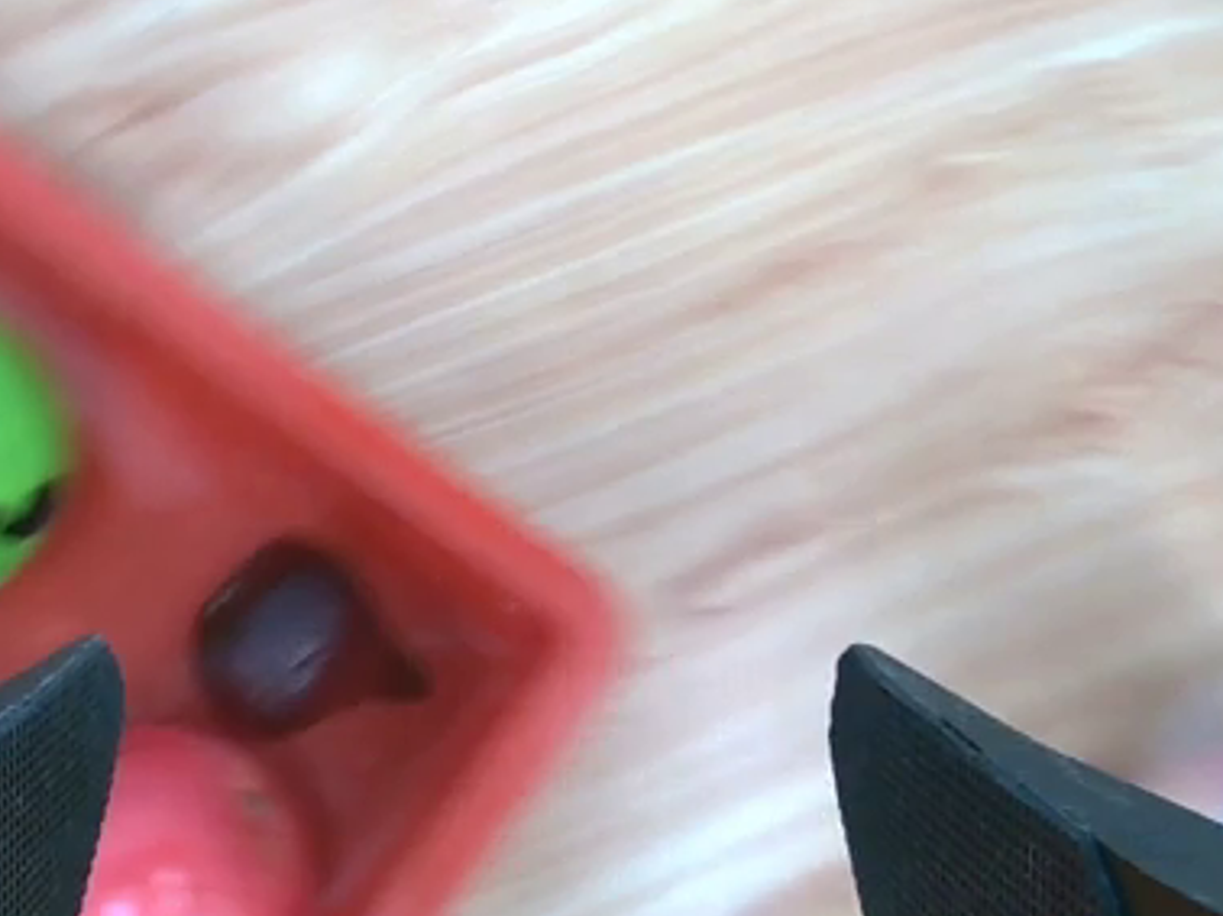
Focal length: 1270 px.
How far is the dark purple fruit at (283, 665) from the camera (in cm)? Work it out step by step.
Real size ≈ 5.1 cm
Endpoints: (216, 716), (367, 604)
Apparent size = sqrt((367 - 216)^2 + (716 - 604)^2) = 188 px
Distance = focal length * real size / apparent size = 1270 * 5.1 / 188 = 34.5 cm
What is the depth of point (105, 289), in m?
0.30
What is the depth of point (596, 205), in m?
0.40
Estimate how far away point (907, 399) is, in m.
0.39
